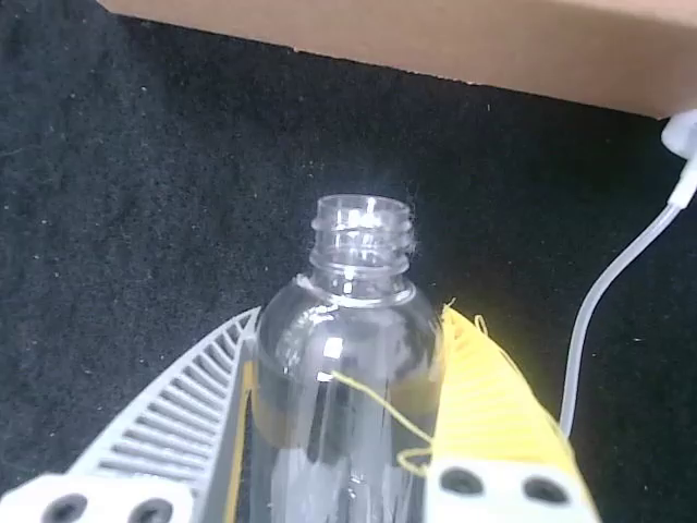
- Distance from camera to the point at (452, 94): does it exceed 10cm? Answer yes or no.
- yes
